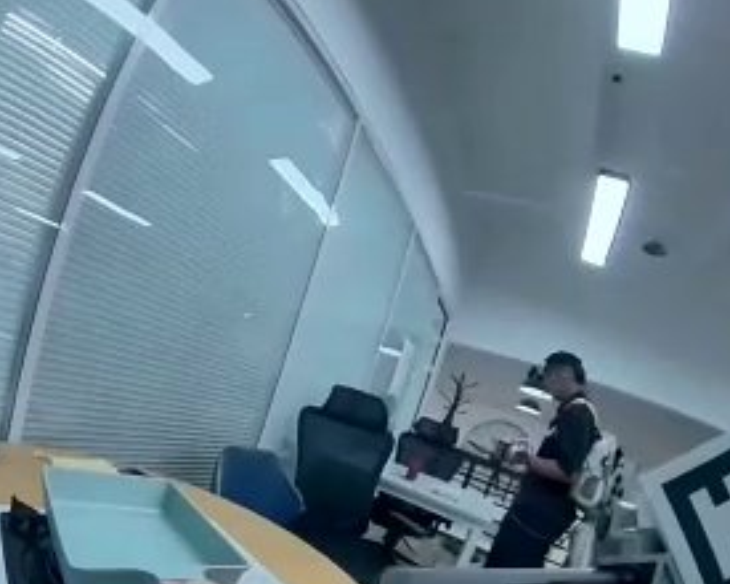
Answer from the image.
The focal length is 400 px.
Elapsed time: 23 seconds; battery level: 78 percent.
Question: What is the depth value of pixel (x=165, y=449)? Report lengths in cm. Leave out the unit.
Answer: 110.0

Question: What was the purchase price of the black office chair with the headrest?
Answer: The photo cannot show that.

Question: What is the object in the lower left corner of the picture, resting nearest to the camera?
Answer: It is a shallow, pale blue-green rectangular tray.

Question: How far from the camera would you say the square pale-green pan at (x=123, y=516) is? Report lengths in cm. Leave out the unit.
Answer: 31.0

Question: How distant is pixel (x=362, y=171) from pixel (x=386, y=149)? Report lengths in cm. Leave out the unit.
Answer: 28.7

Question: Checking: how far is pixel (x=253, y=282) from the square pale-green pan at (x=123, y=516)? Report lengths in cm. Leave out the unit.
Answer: 116.8

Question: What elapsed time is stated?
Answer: 23 seconds.

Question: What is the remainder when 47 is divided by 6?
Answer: The remainder is 5.

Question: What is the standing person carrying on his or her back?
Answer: A light-coloured backpack.

